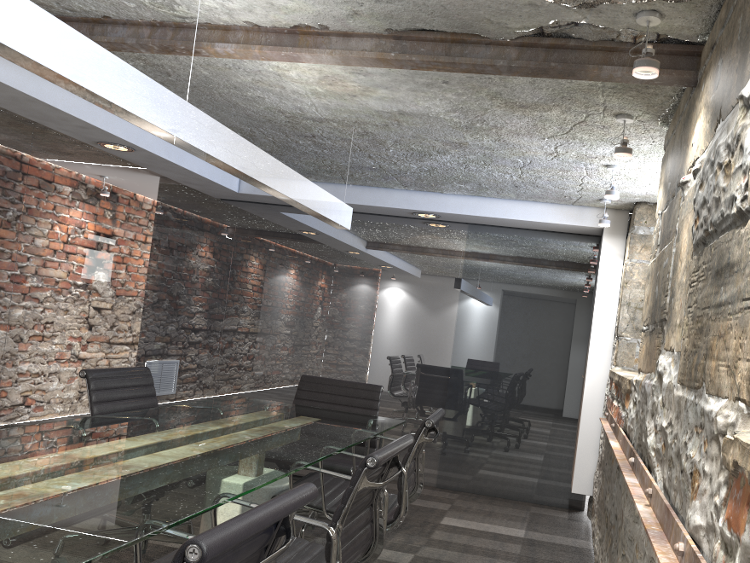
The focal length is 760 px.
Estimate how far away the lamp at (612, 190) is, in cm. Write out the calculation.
Edges: (610, 162), (611, 201)
Physical span ≈ 20.8 cm
Span in the image = √((611 − 610)² + (201 − 162)²) = 39 px
Depth = focal length × physical span / span in the image = 760 × 20.8 / 39 = 405.3 cm
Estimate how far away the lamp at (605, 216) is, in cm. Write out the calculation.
Edges: (608, 199), (603, 227)
Physical span ≈ 18.5 cm
Span in the image = √((608 − 603)² + (227 − 199)²) = 28 px
Depth = focal length × physical span / span in the image = 760 × 18.5 / 28 = 502.1 cm
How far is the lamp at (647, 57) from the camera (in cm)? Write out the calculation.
Edges: (649, 10), (645, 79)
Physical span ≈ 20.2 cm
Span in the image = √((649 − 645)² + (79 − 10)²) = 69 px
Depth = focal length × physical span / span in the image = 760 × 20.2 / 69 = 222.5 cm
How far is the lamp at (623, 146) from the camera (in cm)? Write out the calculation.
Edges: (623, 112), (622, 161)
Physical span ≈ 20.3 cm
Span in the image = √((623 − 622)² + (161 − 112)²) = 49 px
Depth = focal length × physical span / span in the image = 760 × 20.3 / 49 = 314.9 cm
